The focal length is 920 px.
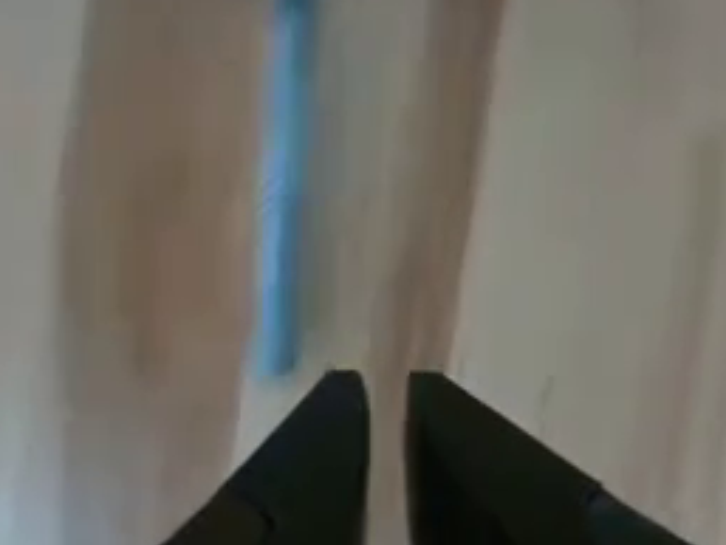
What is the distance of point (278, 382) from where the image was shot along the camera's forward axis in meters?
0.194

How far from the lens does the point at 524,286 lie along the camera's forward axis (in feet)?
0.661

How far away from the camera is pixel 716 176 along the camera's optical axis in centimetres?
20.7

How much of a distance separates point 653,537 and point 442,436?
24mm

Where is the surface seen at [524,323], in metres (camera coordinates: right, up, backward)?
(0.035, -0.011, -0.202)

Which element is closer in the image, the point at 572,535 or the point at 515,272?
the point at 572,535

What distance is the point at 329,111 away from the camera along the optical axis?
19.1 cm

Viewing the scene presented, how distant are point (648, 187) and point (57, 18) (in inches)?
5.14

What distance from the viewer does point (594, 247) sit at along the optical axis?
8.02 inches

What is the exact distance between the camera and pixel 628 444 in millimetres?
209

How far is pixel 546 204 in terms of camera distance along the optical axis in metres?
0.201

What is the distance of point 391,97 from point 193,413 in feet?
0.257

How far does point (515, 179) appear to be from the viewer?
0.200m

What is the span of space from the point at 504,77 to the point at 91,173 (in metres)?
0.089

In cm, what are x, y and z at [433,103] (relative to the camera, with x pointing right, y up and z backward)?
(1.5, 3.6, -19.5)

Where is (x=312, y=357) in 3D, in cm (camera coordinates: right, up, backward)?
(-1.1, -1.8, -19.4)

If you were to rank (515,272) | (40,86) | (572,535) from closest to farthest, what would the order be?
(572,535) < (40,86) < (515,272)

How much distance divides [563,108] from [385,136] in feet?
0.130

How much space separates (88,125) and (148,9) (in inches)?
1.04

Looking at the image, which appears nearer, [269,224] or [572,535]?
[572,535]

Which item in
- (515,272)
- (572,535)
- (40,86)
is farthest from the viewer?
(515,272)

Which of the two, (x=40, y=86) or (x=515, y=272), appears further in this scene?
(x=515, y=272)

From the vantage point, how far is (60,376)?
0.609ft
